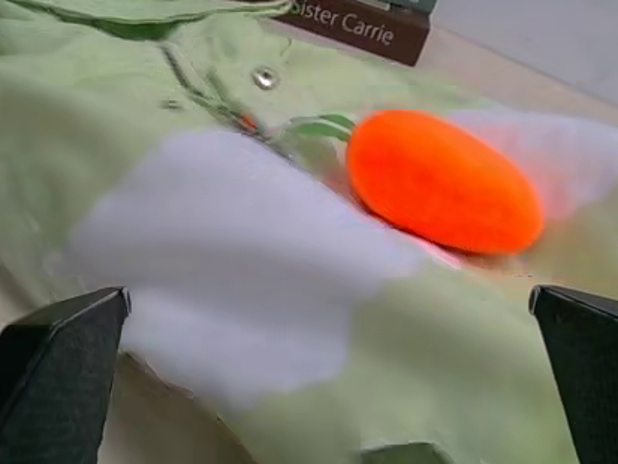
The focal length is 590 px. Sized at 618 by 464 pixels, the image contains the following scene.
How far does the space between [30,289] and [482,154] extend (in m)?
0.182

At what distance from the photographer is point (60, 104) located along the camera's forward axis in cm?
19.5

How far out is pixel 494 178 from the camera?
24.4 centimetres

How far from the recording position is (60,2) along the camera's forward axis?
1.029 ft

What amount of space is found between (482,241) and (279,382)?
142 millimetres

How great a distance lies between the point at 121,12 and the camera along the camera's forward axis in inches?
13.34

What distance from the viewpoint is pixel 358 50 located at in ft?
1.747

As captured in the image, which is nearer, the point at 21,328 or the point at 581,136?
the point at 21,328

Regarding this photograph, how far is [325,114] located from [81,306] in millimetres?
228

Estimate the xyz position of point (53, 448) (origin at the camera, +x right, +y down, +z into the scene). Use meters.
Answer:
(-0.031, 0.026, 0.069)

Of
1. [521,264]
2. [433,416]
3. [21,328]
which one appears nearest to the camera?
[21,328]

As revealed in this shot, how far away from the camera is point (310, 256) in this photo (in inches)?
5.72

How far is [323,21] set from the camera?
1.729 feet

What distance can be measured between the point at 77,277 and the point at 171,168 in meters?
0.043

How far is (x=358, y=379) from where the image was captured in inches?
5.19

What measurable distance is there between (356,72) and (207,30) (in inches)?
3.71

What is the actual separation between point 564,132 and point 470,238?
8.7 centimetres

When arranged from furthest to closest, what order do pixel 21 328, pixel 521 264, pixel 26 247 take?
pixel 521 264, pixel 26 247, pixel 21 328

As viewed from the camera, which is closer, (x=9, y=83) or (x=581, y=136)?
(x=9, y=83)

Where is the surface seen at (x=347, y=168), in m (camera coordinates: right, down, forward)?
(0.016, -0.027, 0.254)

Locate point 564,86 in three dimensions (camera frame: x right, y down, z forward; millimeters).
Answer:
(276, -158, 655)

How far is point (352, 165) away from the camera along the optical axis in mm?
253

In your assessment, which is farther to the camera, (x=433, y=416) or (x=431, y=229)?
(x=431, y=229)
